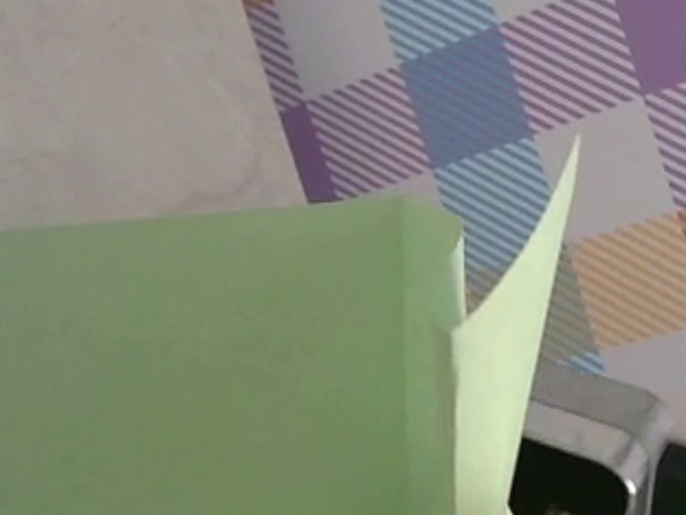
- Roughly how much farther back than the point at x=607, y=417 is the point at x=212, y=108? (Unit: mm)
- 436 mm
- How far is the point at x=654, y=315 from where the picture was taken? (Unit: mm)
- 645 mm
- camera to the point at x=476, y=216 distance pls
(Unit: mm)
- 699 mm
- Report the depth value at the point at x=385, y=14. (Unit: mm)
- 710 mm
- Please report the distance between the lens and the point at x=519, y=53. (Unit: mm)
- 667 mm
